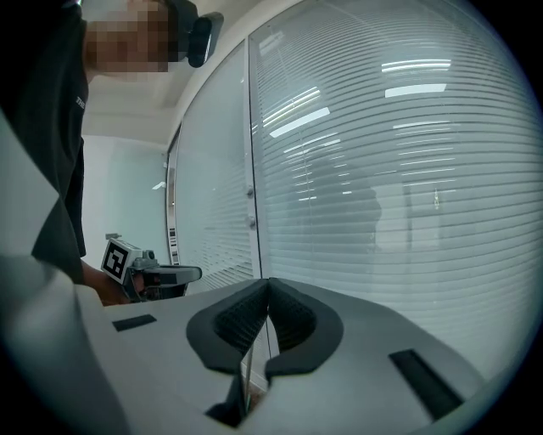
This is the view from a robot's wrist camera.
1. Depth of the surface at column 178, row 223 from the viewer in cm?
102.4 centimetres.
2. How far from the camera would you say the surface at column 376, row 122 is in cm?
19.0 centimetres.
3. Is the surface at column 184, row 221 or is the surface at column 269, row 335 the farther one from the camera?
The surface at column 184, row 221.
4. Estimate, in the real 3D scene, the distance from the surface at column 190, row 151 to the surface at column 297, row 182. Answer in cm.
91.6 centimetres.
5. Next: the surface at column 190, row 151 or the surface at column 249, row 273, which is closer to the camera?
The surface at column 249, row 273.
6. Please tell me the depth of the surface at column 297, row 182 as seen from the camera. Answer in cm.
31.8 centimetres.
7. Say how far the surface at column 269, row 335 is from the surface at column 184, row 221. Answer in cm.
94.2 centimetres.
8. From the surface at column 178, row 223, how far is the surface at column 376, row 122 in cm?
138.1 centimetres.
